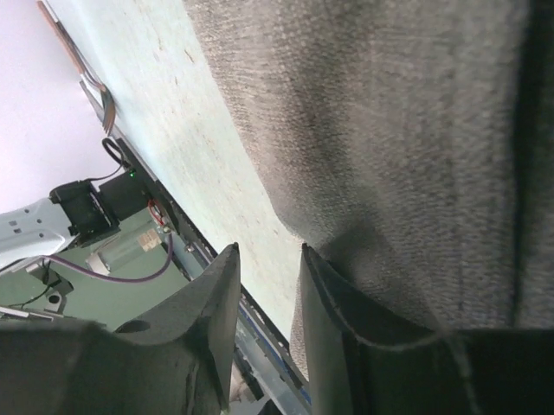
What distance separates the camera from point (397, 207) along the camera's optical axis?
0.081 metres

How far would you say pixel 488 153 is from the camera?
0.056 metres

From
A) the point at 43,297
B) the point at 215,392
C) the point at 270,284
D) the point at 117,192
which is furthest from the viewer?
the point at 43,297

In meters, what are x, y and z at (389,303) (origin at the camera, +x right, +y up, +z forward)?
(0.032, -0.027, 0.105)

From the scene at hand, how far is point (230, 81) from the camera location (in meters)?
0.111

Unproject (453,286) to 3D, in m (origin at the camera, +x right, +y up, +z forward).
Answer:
(0.038, -0.017, 0.079)

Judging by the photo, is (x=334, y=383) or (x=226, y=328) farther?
(x=226, y=328)

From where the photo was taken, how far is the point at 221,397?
91 mm

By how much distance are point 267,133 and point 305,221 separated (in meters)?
0.032

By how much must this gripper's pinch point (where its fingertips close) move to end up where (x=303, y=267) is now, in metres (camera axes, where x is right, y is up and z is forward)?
(0.012, -0.004, -0.020)

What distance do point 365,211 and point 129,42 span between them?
0.211m

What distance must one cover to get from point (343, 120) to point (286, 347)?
0.298 metres

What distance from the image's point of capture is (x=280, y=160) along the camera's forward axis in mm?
110

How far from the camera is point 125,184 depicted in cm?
54.7

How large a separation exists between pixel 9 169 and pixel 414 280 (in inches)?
34.09

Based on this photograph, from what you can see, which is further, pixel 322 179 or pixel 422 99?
pixel 322 179

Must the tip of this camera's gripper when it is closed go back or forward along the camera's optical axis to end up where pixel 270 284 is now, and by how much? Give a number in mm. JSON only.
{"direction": "forward", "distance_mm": 109}

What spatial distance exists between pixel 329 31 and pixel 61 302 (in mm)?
1188

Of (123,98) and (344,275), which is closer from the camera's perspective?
(344,275)

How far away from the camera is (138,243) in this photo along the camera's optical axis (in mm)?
978

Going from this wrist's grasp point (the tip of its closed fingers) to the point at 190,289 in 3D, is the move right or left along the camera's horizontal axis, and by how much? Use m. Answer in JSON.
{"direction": "left", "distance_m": 0.020}

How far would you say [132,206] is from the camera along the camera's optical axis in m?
0.550

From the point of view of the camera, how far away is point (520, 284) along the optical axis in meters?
0.066

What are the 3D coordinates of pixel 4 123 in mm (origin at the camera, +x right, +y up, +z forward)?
(-507, 157, 683)

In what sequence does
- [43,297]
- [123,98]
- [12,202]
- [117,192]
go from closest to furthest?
[123,98] < [117,192] < [12,202] < [43,297]

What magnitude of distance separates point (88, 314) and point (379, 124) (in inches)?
48.86

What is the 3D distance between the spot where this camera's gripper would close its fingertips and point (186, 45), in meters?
0.092
